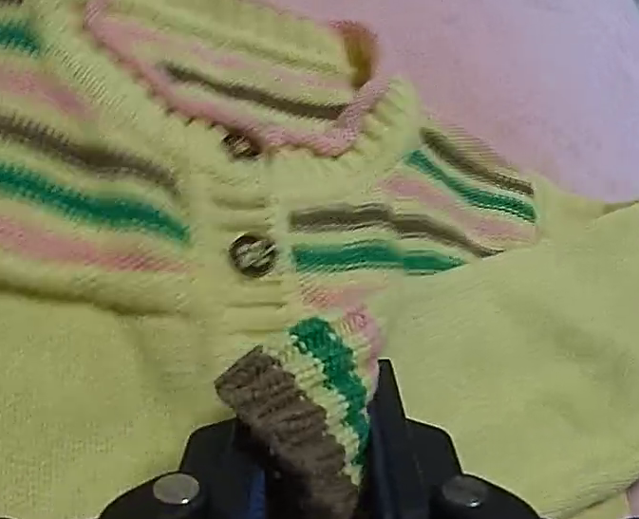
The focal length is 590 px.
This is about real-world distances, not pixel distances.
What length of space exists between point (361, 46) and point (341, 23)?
0.059 feet

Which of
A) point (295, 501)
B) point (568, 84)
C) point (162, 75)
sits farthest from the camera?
point (568, 84)

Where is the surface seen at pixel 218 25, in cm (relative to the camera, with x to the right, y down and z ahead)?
(-3.8, -8.9, 20.9)

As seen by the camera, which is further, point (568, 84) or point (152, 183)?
point (568, 84)

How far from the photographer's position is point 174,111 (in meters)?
0.17

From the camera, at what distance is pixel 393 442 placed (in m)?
0.09

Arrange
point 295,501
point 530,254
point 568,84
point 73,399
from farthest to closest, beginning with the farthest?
point 568,84, point 530,254, point 73,399, point 295,501

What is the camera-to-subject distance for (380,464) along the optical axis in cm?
9.0

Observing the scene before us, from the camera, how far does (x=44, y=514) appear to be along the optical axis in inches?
4.23

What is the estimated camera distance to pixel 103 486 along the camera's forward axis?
0.385 ft

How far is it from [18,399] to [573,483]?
182 mm

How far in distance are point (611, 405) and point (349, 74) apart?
17.2cm

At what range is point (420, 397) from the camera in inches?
6.73

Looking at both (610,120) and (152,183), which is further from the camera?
(610,120)

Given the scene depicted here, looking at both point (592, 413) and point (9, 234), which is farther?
point (592, 413)

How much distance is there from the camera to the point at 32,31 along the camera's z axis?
153 millimetres

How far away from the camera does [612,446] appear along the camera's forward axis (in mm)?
204

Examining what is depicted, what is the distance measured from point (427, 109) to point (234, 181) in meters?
0.12

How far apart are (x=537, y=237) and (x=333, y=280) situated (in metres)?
0.11

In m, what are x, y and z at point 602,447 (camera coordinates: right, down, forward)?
(0.111, 0.074, 0.203)

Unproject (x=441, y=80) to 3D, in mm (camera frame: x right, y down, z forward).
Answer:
(62, -89, 280)

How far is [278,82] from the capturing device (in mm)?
210
